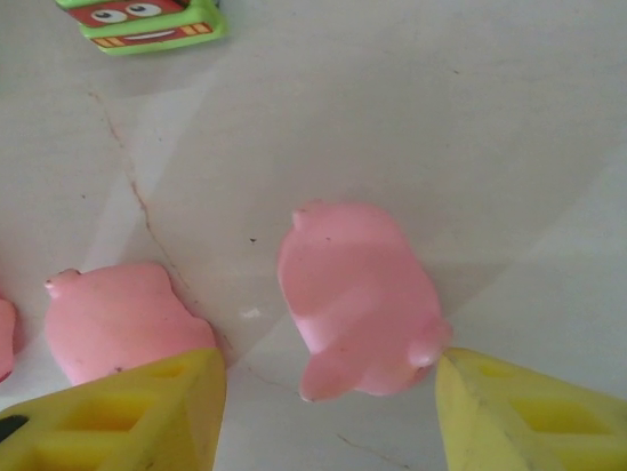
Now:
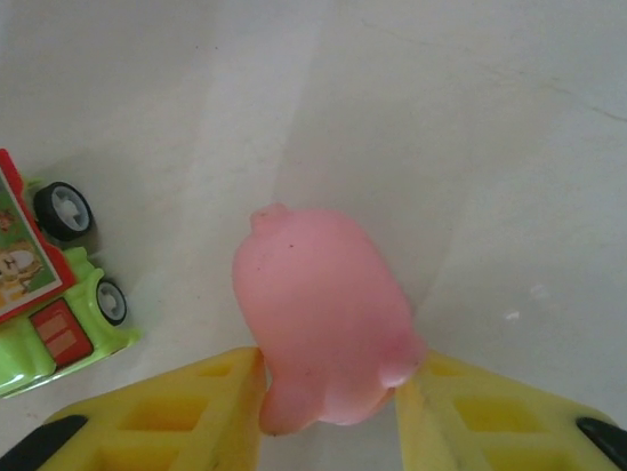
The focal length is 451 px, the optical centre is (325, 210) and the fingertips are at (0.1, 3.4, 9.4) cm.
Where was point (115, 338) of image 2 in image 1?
[209, 11]
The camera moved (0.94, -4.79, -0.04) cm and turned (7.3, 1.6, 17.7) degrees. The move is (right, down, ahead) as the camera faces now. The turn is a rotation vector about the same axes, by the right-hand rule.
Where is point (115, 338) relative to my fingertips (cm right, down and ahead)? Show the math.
Same point in image 1: (209, 11)
Lens distortion: small
With the camera's turn undone = (209, 11) rotated by (-7.3, -1.6, -17.7) degrees = (156, 118)
Disparity in y = 118 - 338 = -220 px
Pixels from centre = 118 - 210 = -92 px
Depth = (focal length * move down - pixels from centre * move ahead) / disparity = (451 * (-4.79) - (-92) * (-0.04)) / (-220) = (-2160.29 - 3.68) / (-220) = -2163.97 / (-220) = 9.8 cm
Right of the camera = (x - centre x) * depth / focal length = (115 - 325) * 9.8 / 451 = -4.6 cm
Down from the camera = (y - centre y) * depth / focal length = (338 - 210) * 9.8 / 451 = 2.8 cm
Offset = (right, down, depth) - fingertips = (-4.6, 2.8, 9.8) - (0.1, 3.4, 9.4) = (-4.7, -0.6, 0.4) cm
Would closing now pinch that exact spot? maybe
